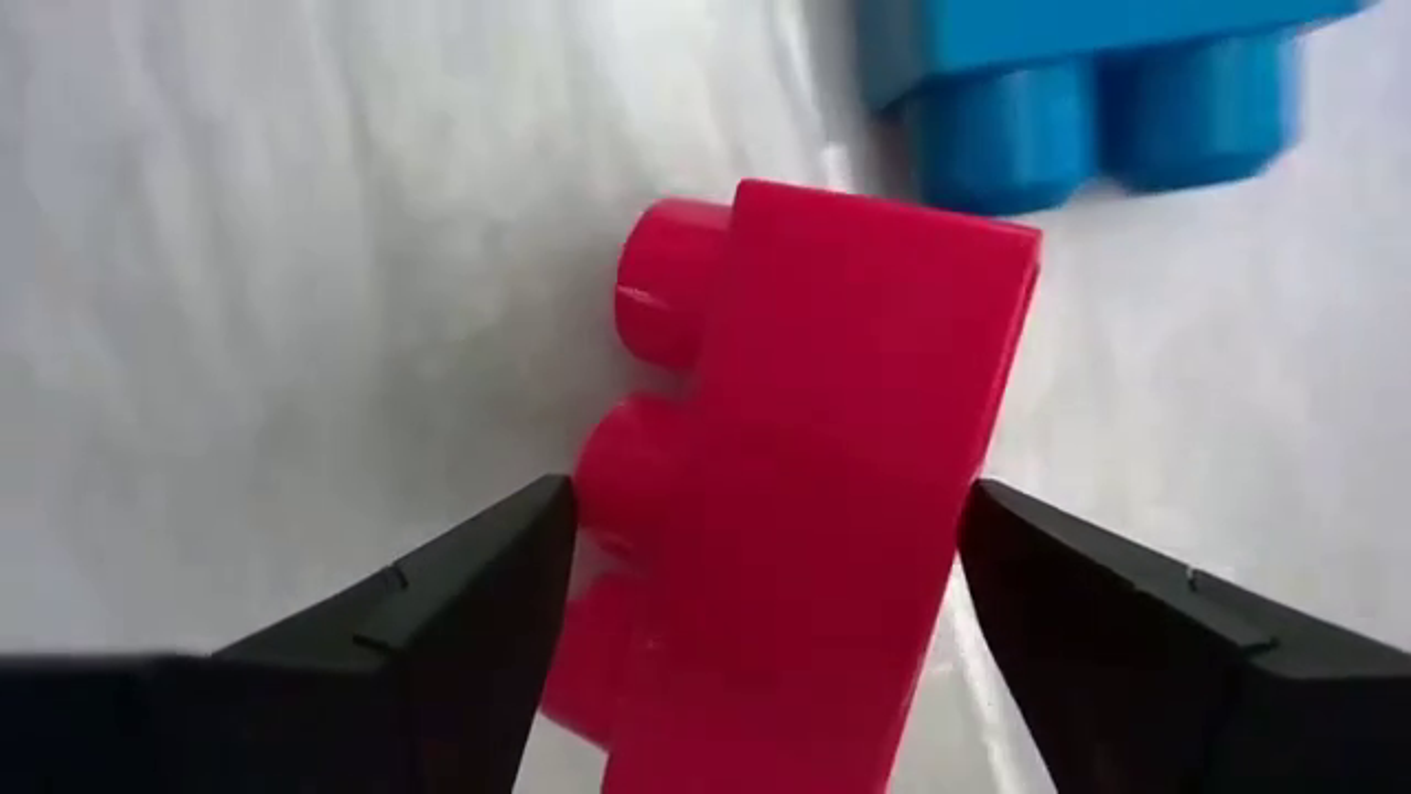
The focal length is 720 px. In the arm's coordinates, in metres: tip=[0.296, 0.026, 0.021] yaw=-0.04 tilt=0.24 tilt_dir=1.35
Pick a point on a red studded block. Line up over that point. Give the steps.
Red studded block: at (794, 466)
Where the gripper would land: (768, 520)
Error right in the picture ≈ 0.002 m
Error up in the picture ≈ 0.011 m
Picture right, in the arm's axes = (cos(yaw), sin(yaw)) = (cos(-0.04), sin(-0.04)) = (0.999, -0.040)
Picture up, in the arm's axes = (-sin(yaw), cos(yaw)) = (0.040, 0.999)
Move = error right × picture right + error up × picture up = 0.002 × (0.999, -0.040) + 0.011 × (0.040, 0.999) = (0.002, 0.011) m
New position = tip + move = (0.296, 0.026) + (0.002, 0.011) = (0.298, 0.037) m
Length of the move = √(0.002² + 0.011²) = 0.011 m
Lined up before the move (within 0.02 m)? 0.011 < 0.02, so yes
